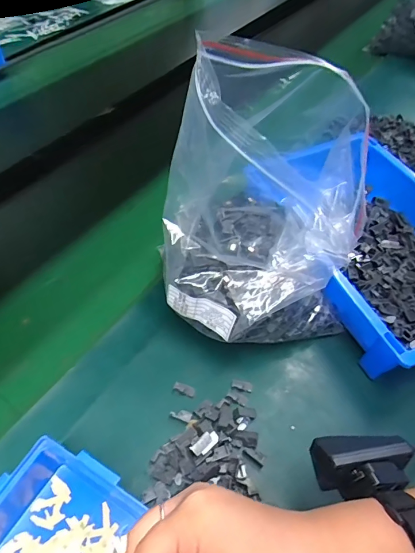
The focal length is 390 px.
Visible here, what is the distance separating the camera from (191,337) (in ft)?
1.422

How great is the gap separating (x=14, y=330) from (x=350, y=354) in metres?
0.380

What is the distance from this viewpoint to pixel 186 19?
1122 millimetres

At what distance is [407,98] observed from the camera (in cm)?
87.5

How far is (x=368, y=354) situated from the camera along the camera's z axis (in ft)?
1.396

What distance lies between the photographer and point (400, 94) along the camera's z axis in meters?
0.904

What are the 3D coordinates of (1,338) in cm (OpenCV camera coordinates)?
(-23.1, 6.9, 43.7)

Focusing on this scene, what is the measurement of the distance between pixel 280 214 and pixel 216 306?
0.395 ft

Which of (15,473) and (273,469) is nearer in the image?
(15,473)

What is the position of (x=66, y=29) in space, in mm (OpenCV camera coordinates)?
(-352, -618, 975)

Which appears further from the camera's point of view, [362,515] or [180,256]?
[180,256]

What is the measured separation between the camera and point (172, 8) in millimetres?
1108

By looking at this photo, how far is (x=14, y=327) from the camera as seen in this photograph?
1.451 feet

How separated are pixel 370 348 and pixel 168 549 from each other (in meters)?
0.296

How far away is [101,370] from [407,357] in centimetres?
30.1

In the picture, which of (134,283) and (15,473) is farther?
(134,283)

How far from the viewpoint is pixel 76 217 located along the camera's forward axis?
0.642 meters

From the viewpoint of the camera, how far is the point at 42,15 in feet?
3.321

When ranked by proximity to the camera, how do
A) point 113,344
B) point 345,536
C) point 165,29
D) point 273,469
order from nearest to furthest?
point 345,536 → point 273,469 → point 113,344 → point 165,29

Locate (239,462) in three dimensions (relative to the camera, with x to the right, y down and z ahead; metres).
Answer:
(0.029, 0.171, 0.359)

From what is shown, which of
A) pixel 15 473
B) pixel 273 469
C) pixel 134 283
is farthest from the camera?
pixel 134 283

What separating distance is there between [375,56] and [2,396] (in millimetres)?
1109

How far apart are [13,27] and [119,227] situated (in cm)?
77.3
